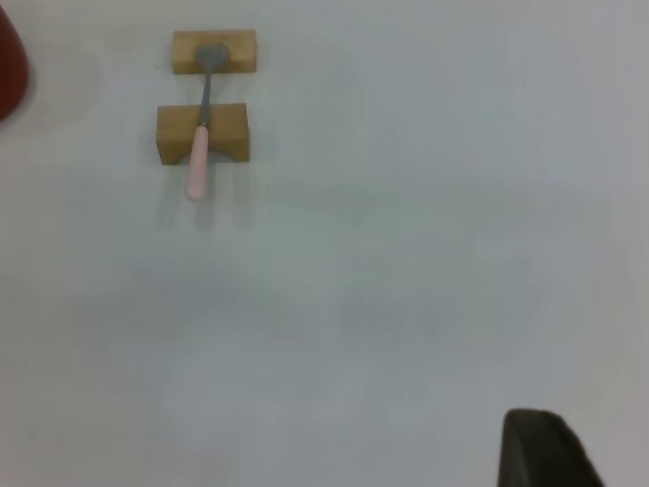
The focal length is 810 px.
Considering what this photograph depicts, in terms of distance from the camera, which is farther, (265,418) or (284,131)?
(284,131)

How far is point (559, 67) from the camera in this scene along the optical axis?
0.628 meters

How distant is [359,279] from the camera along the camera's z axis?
1.744 ft

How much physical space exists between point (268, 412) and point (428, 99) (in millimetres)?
266

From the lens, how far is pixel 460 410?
0.492 metres

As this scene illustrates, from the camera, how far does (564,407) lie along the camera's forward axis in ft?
1.629

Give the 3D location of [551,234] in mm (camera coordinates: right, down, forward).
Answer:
(152, -6, 555)

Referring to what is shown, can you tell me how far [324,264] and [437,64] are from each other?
0.194 m

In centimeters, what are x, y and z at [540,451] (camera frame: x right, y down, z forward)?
(2.8, 2.7, 10.9)

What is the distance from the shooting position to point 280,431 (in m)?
0.480

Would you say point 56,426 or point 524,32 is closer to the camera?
point 56,426

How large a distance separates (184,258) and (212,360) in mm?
76

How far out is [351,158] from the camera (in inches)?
22.80

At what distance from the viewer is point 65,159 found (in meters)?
0.568

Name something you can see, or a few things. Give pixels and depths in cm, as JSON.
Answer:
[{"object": "spoon", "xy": [199, 139], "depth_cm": 54.3}]

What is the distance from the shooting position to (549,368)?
50.8cm

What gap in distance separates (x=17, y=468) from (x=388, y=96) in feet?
1.176
